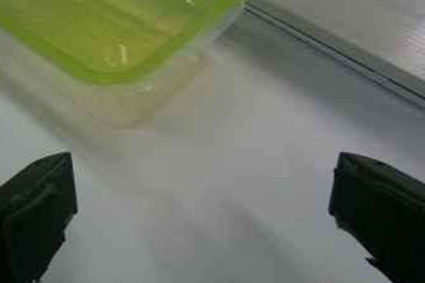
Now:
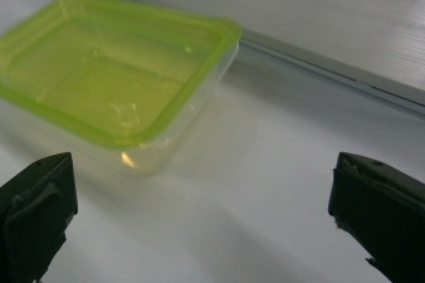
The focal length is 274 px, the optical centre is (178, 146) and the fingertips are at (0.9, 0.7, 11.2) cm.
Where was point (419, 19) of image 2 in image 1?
out of view
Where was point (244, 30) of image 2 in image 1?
out of view
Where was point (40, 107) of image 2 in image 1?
[29, 35]
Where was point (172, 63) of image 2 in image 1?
[167, 14]
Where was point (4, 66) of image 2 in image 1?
out of view
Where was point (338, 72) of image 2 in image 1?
[357, 59]
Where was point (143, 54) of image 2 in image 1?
out of view
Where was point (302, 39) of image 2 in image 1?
[321, 18]
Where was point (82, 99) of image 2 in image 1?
[70, 37]
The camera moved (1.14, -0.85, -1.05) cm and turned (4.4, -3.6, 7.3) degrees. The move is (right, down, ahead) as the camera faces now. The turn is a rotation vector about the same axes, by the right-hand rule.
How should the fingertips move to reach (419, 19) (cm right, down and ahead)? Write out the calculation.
Match in image 1: out of view, so can't triangulate
Depth ≈ 20.2 cm
Right of the camera ≈ 17.9 cm
Down from the camera ≈ -9.5 cm
Offset = (right, down, depth) - fingertips = (17.9, -9.5, 20.2) - (0.9, 0.7, 11.2) = (17.0, -10.2, 9.0) cm
Between the fingers? no
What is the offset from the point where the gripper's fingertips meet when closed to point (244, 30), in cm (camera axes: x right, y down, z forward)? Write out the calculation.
Match in image 1: out of view, so can't triangulate
Depth ≈ 22.1 cm
Right of the camera = (x - centre x) · depth / focal length = (244 - 178) · 22.1 / 274 = 5.3 cm
Down from the camera = (y - centre y) · depth / focal length = (30 - 146) · 22.1 / 274 = -9.4 cm
Offset = (right, down, depth) - fingertips = (5.3, -9.4, 22.1) - (0.9, 0.7, 11.2) = (4.4, -10.1, 10.9) cm
Between the fingers? no
